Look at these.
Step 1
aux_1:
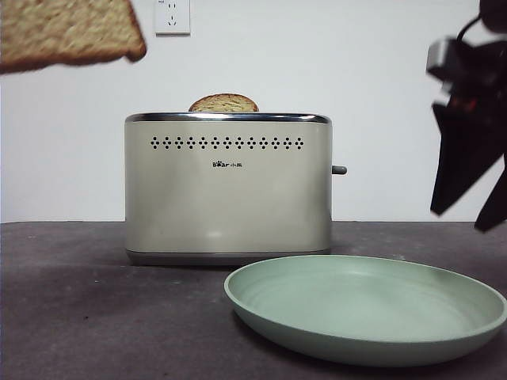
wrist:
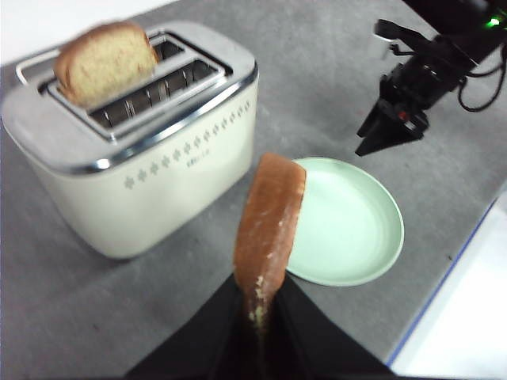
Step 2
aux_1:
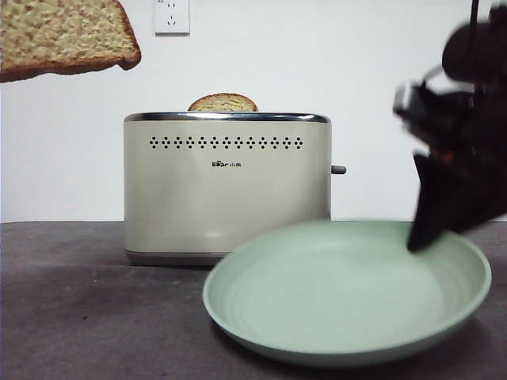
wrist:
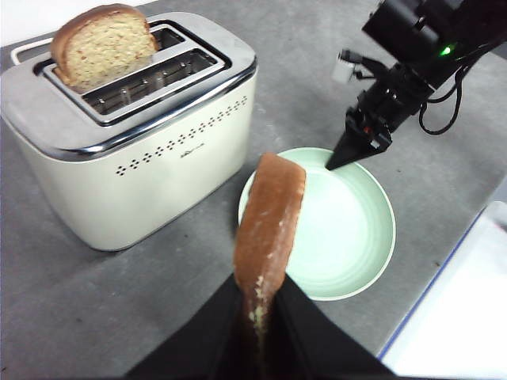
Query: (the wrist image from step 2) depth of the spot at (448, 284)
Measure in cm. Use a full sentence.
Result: The spot at (448, 284) lies at roughly 46.6 cm from the camera.
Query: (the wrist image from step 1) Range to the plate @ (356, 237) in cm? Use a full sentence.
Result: Looking through the camera, the plate @ (356, 237) is about 48.7 cm away.
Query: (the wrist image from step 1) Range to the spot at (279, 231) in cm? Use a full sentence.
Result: Looking through the camera, the spot at (279, 231) is about 9.9 cm away.
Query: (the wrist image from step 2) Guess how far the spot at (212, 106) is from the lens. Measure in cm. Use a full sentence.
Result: The depth of the spot at (212, 106) is 36.9 cm.
